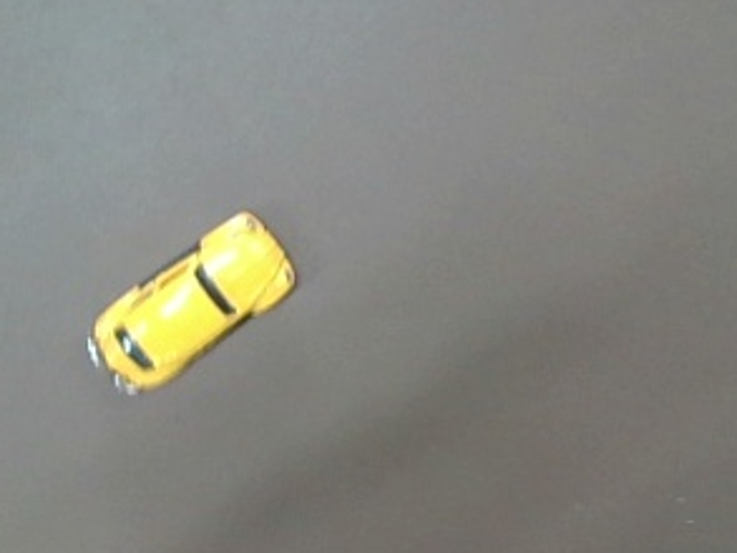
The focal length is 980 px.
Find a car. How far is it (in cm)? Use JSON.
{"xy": [192, 302], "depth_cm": 47.8}
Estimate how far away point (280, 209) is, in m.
0.503
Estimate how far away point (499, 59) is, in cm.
50.0
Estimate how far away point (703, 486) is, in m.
0.564
